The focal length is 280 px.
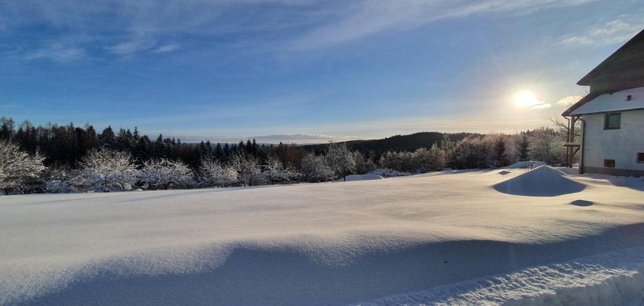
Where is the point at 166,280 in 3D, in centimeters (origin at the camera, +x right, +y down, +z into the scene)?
(-152, 124, 273)

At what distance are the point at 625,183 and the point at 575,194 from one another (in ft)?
19.1

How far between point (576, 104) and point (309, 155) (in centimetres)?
3409

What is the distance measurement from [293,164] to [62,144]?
4204 centimetres

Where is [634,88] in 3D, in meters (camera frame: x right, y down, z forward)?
(17.22, -3.52, 15.48)

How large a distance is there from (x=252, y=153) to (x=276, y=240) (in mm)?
57638

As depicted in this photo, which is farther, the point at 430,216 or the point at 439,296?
the point at 430,216

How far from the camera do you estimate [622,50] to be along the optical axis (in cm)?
1588

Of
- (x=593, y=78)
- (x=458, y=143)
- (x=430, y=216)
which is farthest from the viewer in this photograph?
(x=458, y=143)

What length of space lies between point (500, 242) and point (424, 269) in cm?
136

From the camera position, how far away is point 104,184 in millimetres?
22859

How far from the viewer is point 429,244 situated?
358cm

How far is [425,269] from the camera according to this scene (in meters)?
3.14

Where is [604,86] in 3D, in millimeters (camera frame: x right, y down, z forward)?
(17275, -4030, 17156)

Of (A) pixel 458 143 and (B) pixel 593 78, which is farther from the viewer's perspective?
(A) pixel 458 143

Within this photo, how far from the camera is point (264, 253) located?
329cm

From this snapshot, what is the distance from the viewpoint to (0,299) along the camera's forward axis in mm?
2375

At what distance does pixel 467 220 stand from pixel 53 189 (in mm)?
28828

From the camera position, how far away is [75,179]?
74.6 feet

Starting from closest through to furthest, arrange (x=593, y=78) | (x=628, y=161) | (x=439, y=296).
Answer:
1. (x=439, y=296)
2. (x=628, y=161)
3. (x=593, y=78)

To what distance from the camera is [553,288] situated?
292 centimetres

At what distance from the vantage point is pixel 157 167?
3097 cm

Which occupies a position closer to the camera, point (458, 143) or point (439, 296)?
point (439, 296)
